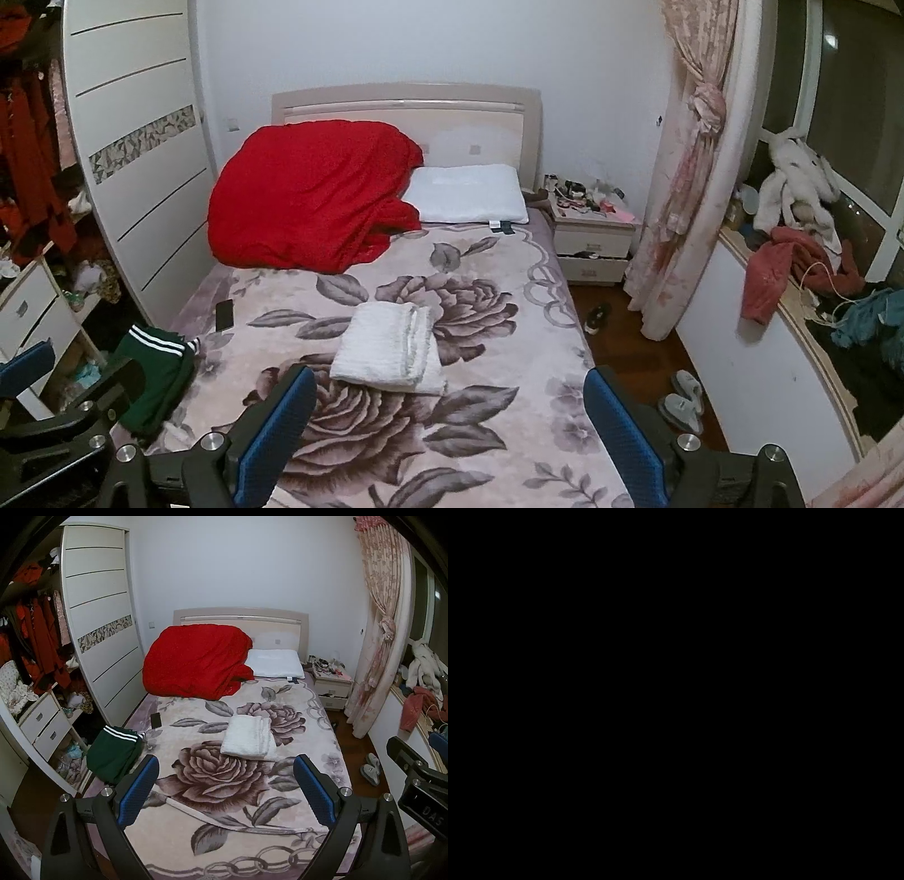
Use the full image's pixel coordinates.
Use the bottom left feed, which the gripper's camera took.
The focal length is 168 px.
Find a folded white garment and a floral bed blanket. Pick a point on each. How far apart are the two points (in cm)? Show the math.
Folded white garment: at (248, 738), depth: about 78.2 cm
Floral bed blanket: at (224, 796), depth: about 59.8 cm
Difference in the image plane: about 23.1 cm
Depth difference = 78.2 - 59.8 = 18.4 cm
Straight-line distance = sqrt(difference in the image plane^2 + depth difference^2) = sqrt(23.1^2 + 18.4^2) = 29.5 cm
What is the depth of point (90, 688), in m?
1.03
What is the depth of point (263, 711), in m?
1.07
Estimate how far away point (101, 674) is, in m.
1.13
